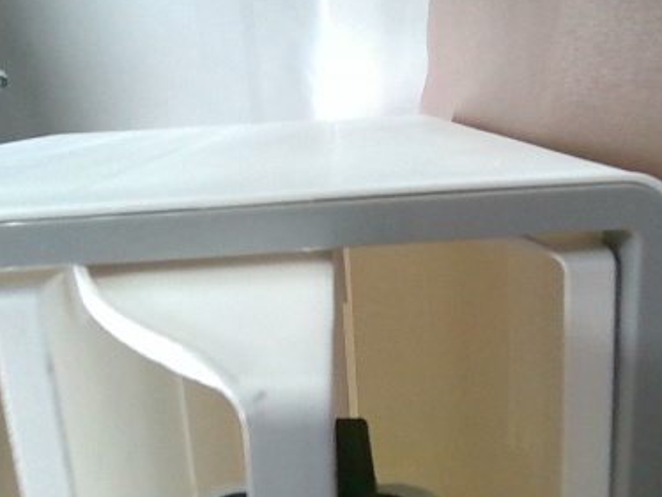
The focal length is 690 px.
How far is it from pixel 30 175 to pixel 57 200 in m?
0.07

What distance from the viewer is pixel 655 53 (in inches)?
6.96

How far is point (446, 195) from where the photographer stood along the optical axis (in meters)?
0.15

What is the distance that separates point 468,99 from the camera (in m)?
0.42

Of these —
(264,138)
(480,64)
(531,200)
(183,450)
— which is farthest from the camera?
(480,64)

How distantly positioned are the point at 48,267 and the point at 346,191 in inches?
2.71

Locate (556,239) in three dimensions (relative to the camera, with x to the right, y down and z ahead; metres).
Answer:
(0.054, -0.002, 0.160)

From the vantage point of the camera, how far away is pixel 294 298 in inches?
5.44

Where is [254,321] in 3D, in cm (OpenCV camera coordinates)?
(-1.4, 1.3, 12.8)

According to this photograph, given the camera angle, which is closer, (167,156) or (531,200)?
(531,200)

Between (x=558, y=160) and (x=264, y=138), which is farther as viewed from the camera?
(x=264, y=138)

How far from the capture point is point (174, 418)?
0.851ft

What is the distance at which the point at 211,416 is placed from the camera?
0.880ft

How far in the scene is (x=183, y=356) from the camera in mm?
116

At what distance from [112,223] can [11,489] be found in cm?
15.7

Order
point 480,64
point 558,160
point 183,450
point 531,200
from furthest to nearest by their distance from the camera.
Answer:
point 480,64 > point 183,450 > point 558,160 > point 531,200

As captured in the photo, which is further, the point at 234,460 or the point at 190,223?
the point at 234,460

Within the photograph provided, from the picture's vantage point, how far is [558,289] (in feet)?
0.54

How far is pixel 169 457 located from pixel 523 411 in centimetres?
12.2

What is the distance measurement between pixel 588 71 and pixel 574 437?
123 millimetres

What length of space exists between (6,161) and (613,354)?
252mm

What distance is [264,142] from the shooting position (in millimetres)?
305

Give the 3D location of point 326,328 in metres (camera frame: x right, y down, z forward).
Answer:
(-0.001, 0.014, 0.124)
